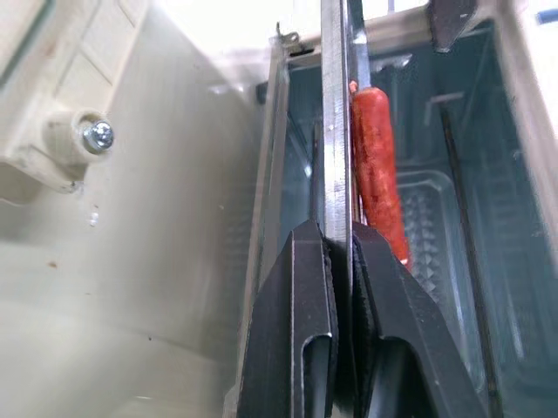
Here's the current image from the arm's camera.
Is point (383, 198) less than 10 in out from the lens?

Yes

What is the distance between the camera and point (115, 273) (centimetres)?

15.6 cm

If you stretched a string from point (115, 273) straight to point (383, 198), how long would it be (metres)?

0.121 m

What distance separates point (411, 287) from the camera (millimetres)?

65 mm

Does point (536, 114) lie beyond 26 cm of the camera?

No

